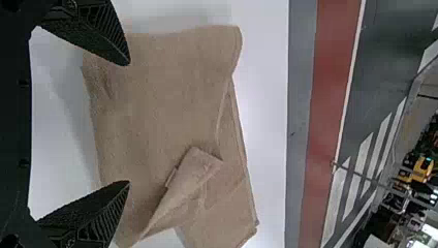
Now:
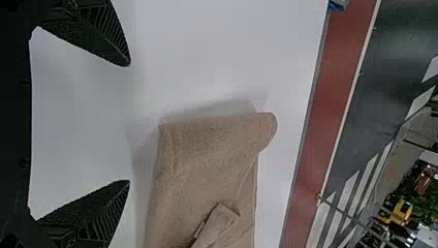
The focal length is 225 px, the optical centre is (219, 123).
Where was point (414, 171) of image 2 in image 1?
[432, 125]
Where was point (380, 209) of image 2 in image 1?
[400, 169]
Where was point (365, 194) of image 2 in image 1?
[382, 156]
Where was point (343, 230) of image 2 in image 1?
[363, 194]
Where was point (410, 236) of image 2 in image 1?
[433, 192]
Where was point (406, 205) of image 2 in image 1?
[426, 161]
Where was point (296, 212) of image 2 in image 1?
[312, 181]
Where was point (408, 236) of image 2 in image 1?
[431, 192]
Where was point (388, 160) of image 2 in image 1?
[403, 118]
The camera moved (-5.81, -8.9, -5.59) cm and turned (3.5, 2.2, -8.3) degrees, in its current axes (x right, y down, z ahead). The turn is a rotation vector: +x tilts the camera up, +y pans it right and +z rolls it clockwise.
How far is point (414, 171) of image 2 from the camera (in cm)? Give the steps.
In image 1: (432, 125)
Lens distortion: small
With the camera's turn undone = (432, 125) rotated by (-3.5, -2.2, 8.3) degrees = (414, 168)
Shift in y = 168 − 171 = -3 px, too small to triangulate
Depth by eye ≈ 790.3 cm
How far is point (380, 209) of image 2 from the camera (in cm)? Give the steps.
In image 1: (400, 169)
Lens distortion: small
With the camera's turn undone = (400, 169) rotated by (-3.5, -2.2, 8.3) degrees = (380, 207)
Shift in y = 207 − 209 = -2 px, too small to triangulate
Depth by eye ≈ 658.1 cm
